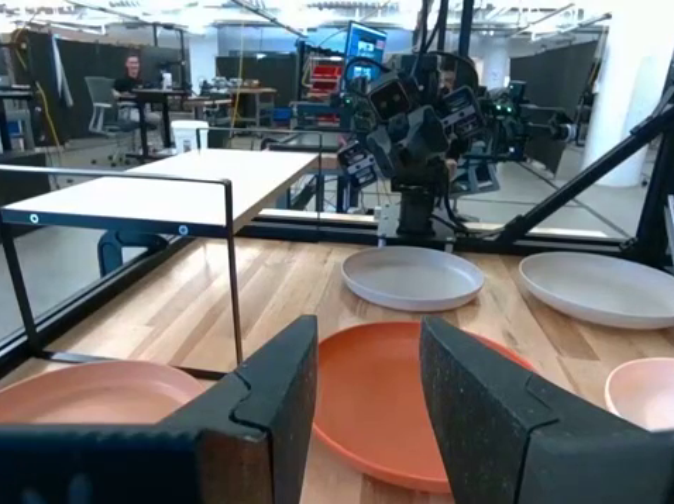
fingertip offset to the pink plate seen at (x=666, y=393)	Right by 28.2 cm, down by 19.2 cm, forward by 23.7 cm
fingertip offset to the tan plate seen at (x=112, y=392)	Left by 19.7 cm, down by 18.2 cm, forward by 22.3 cm
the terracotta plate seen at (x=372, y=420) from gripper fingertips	26.2 cm
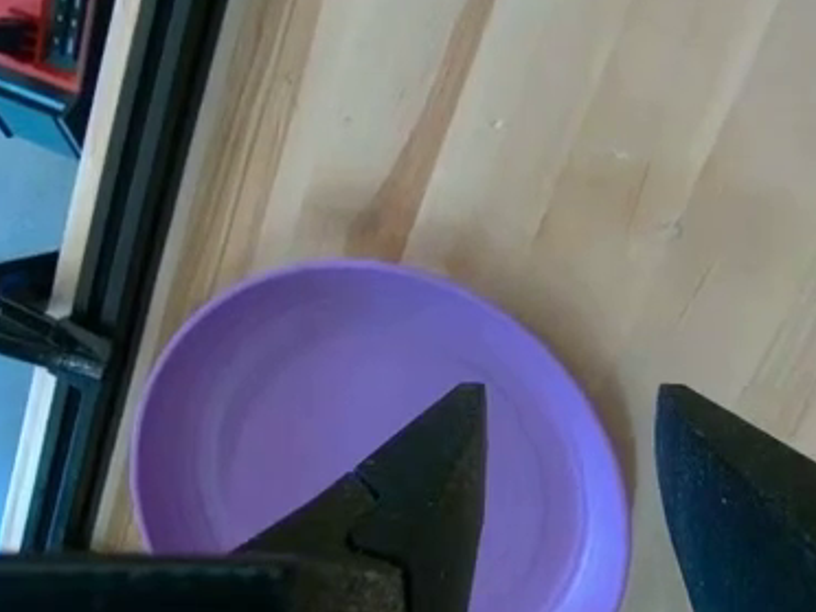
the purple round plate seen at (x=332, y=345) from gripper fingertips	18.8 cm
